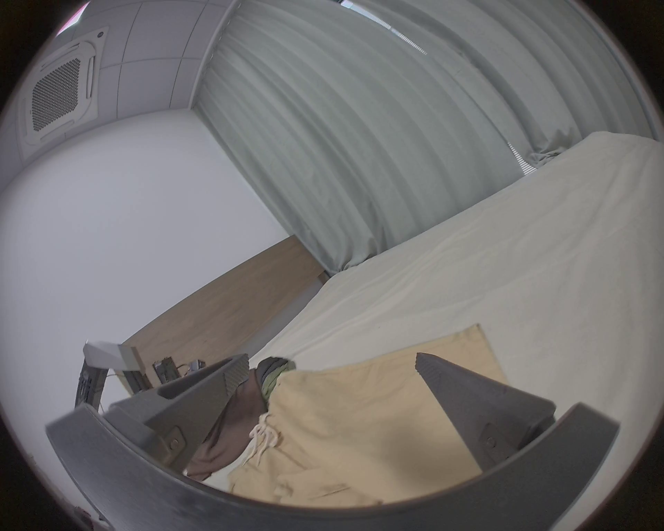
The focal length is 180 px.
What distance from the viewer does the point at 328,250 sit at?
4.533ft

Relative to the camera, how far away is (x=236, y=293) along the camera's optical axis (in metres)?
0.996

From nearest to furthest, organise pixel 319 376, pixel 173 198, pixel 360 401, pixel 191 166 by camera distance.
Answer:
pixel 360 401 < pixel 319 376 < pixel 173 198 < pixel 191 166

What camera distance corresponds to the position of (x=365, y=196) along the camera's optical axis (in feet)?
3.497

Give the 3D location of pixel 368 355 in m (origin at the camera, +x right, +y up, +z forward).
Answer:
(0.081, -0.195, 0.363)

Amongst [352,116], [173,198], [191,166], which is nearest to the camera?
[352,116]

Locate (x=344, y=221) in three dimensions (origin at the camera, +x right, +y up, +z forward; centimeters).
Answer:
(9.1, 30.0, 119.2)

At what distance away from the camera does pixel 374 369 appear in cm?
31.3

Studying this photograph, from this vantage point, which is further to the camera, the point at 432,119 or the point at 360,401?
the point at 432,119

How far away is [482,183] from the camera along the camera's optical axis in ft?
2.177

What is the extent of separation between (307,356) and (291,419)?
0.874ft

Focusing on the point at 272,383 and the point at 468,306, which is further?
the point at 272,383

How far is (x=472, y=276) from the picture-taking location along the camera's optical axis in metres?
0.339

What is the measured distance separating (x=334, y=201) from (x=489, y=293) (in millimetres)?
1051

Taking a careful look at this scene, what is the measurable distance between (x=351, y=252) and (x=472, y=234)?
0.859 m

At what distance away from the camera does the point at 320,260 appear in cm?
144.4

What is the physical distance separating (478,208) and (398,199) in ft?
1.417

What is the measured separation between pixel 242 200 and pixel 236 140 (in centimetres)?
55.7

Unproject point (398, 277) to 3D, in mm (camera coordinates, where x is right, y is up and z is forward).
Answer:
(240, -43, 623)

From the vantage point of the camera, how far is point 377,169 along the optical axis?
2.980 ft

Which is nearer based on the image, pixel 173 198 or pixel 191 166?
pixel 173 198

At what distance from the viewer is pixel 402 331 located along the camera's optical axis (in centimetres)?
36.0

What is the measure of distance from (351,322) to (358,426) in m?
0.349
